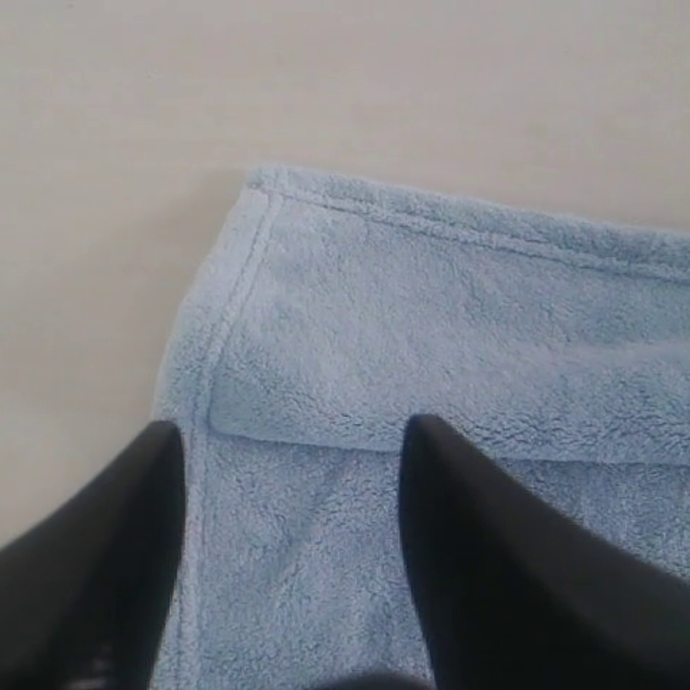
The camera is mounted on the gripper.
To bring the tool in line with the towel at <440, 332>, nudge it right.
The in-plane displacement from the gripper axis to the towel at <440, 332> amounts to 0.061 metres to the right and 0.041 metres down.
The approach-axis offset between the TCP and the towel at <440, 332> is 0.176 metres.
